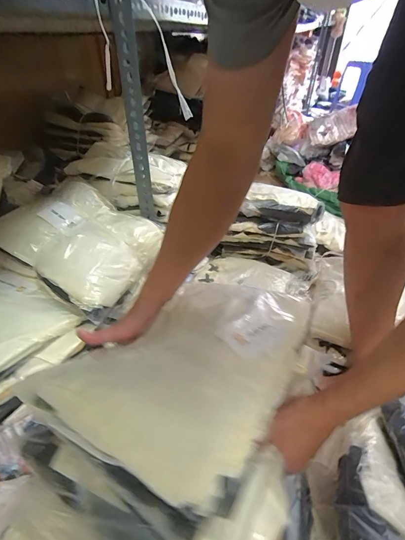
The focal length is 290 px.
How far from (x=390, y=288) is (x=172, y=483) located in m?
0.515

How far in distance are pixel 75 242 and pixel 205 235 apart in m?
0.307

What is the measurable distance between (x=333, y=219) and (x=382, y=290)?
814 mm

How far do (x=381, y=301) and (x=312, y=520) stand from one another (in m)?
0.376

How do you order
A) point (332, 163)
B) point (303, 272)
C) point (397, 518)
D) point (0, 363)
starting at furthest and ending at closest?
point (332, 163), point (303, 272), point (0, 363), point (397, 518)

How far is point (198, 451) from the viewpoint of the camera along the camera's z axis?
23.7 cm

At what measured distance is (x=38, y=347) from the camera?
0.495 m

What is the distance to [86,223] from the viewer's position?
626 millimetres

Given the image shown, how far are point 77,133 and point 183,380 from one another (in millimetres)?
1123

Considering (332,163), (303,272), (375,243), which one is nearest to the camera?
(375,243)

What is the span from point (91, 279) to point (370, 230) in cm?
51.4

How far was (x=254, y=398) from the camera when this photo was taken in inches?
11.37

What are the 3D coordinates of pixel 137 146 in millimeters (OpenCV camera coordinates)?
(-133, -250, 602)

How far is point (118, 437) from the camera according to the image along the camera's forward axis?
0.242 metres

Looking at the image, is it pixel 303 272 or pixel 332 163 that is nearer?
pixel 303 272

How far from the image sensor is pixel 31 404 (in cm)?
31.6

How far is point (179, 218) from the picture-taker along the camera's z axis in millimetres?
409

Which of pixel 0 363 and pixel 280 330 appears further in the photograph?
pixel 0 363

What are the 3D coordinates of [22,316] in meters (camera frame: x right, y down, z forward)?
(-0.320, 0.084, 0.519)

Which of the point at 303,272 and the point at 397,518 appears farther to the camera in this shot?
the point at 303,272

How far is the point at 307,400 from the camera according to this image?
340mm

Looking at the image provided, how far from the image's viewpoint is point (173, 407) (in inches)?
10.34

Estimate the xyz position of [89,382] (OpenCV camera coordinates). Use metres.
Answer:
(-0.116, 0.116, 0.299)
